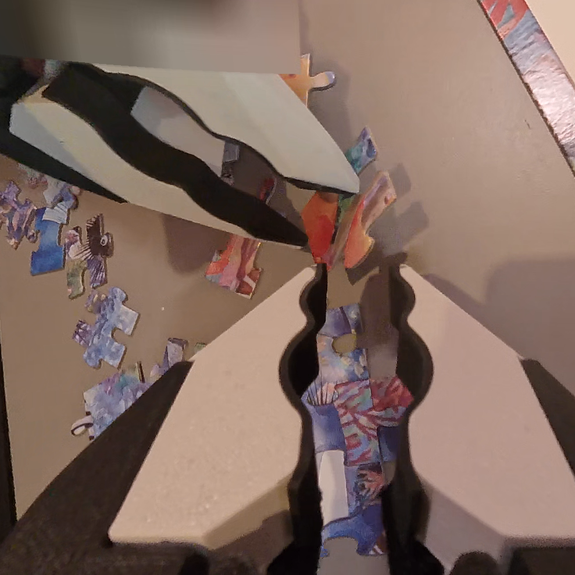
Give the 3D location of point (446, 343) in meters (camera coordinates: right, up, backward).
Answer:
(0.034, -0.012, -0.094)

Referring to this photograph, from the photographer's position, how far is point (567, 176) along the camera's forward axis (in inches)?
6.51

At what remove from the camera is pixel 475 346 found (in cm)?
9.2

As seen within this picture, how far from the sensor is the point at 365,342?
0.198 meters

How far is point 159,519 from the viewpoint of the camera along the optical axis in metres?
0.066

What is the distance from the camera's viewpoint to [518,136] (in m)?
0.179

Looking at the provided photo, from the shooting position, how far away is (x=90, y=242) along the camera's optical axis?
0.319m

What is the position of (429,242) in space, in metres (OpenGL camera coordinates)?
(0.062, 0.018, -0.191)

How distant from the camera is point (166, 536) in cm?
6.4

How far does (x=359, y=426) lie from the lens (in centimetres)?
19.1

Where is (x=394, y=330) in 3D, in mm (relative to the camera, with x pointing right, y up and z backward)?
(47, -19, -192)

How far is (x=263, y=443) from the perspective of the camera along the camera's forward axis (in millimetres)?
76
